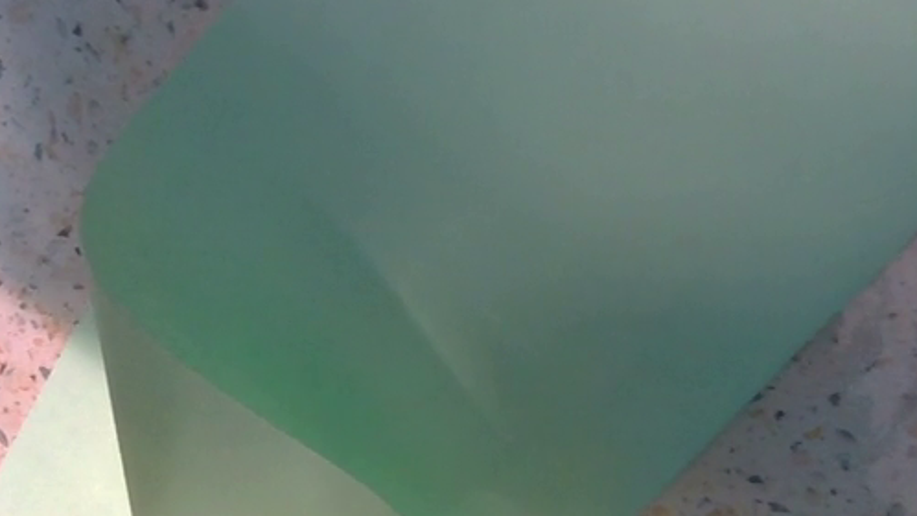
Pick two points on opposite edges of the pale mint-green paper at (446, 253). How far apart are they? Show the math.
Physical span ≈ 12.6 cm
Edge pixels: (87, 253), (895, 253)
Span in pixels = 895 - 87 = 808 px
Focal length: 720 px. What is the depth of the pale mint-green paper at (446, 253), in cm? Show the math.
Depth = focal length · physical span / span in pixels = 720 · 12.6 / 808 = 11.2 cm
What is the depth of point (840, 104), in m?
0.09
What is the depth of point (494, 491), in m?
0.11
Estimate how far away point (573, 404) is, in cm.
10.4
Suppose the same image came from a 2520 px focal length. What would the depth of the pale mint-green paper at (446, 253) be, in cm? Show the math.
Depth = focal length · physical span / span in pixels = 2520 · 12.6 / 808 = 39.3 cm
